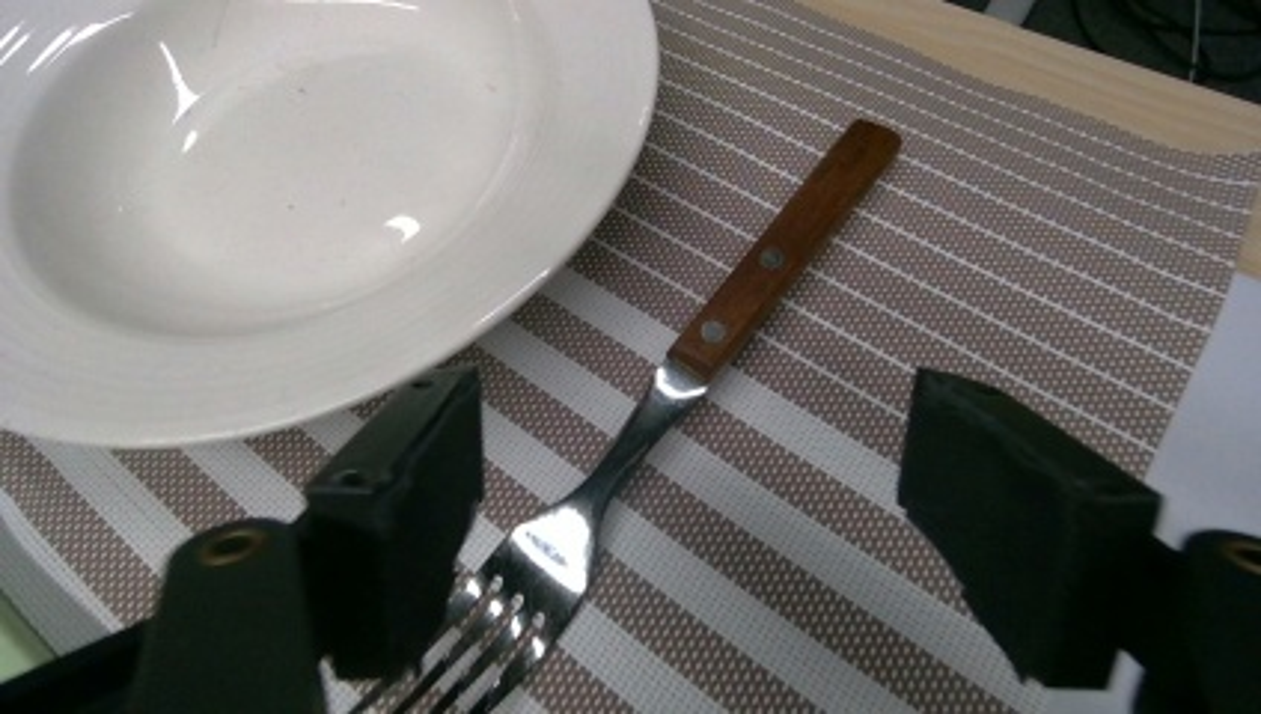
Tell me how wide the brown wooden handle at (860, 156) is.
1.4 cm
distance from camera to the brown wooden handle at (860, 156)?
18.4 cm
